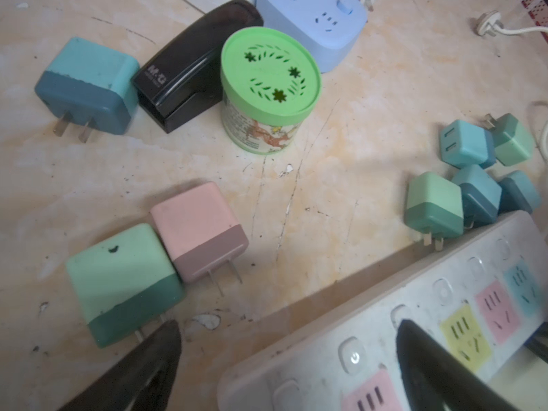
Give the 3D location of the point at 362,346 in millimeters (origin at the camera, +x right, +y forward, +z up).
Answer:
(50, 128, -74)

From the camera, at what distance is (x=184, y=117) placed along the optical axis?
174 millimetres

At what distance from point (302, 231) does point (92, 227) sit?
0.14m

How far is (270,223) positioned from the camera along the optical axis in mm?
174

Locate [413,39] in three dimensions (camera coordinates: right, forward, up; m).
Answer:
(0.190, 0.299, 0.210)

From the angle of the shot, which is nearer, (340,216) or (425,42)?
(340,216)

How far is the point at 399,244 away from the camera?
0.645ft

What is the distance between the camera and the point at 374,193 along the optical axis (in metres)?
0.21

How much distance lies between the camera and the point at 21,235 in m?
0.14

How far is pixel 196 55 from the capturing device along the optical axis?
0.508 feet

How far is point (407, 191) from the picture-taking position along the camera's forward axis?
217 millimetres

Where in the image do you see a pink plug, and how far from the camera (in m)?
[199, 231], 0.133 m

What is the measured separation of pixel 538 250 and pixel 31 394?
0.36 m

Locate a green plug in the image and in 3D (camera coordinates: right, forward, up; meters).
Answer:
(122, 280), at (-0.075, 0.120, -0.035)

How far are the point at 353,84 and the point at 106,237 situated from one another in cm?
25.3

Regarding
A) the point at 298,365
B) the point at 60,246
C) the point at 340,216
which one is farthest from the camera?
the point at 340,216

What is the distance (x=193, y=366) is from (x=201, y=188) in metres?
0.10

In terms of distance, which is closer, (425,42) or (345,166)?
(345,166)

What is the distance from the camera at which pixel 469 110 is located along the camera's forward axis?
0.28m
